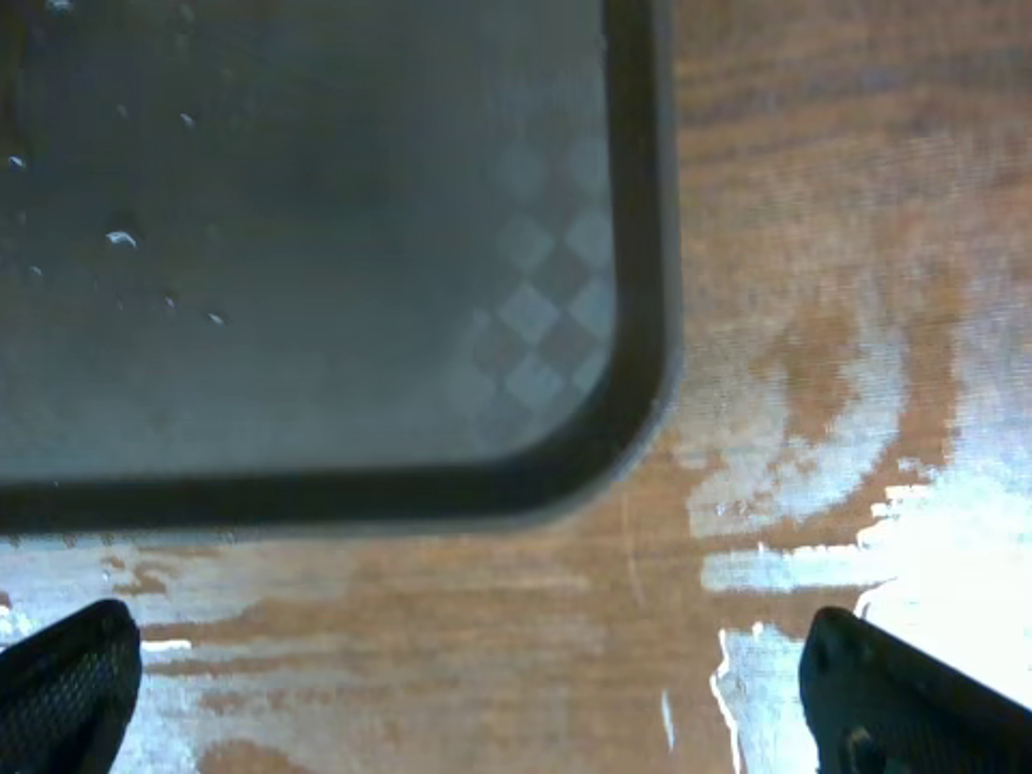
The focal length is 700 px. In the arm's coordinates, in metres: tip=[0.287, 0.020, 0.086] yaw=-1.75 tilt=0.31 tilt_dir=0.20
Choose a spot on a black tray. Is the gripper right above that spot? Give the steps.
Black tray: at (293, 308)
Going straight down, the gripper lands at: (508, 471)
Error right in the picture: about -0.058 m
Error up in the picture: about 0.042 m
Picture right, in the arm's axes = (cos(yaw), sin(yaw)) = (cos(-1.75), sin(-1.75)) = (-0.178, -0.984)
Picture up, in the arm's axes = (-sin(yaw), cos(yaw)) = (0.984, -0.178)
Move = error right * picture right + error up * picture up = -0.058 * (-0.178, -0.984) + 0.042 * (0.984, -0.178) = (0.052, 0.050) m
Goal = tip + move = (0.287, 0.020) + (0.052, 0.050) = (0.339, 0.070) m
Length of the move = sqrt(0.052^2 + 0.050^2) = 0.072 m
Lined up (within 0.02 m)? 0.072 >= 0.02, so no
